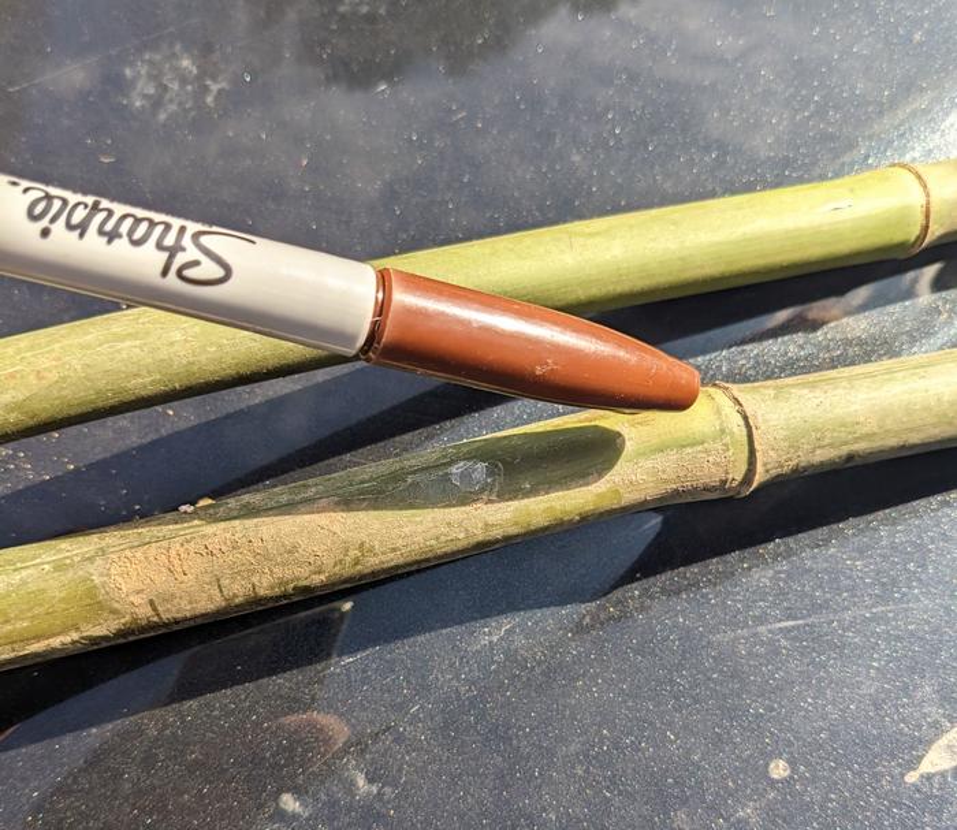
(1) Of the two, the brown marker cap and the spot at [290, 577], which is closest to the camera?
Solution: The brown marker cap
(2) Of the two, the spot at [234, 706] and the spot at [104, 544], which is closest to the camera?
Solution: The spot at [104, 544]
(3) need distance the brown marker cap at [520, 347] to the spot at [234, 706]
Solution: 9.5 cm
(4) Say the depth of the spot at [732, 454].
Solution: 20.2 cm
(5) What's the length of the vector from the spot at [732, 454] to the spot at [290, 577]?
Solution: 7.4 cm
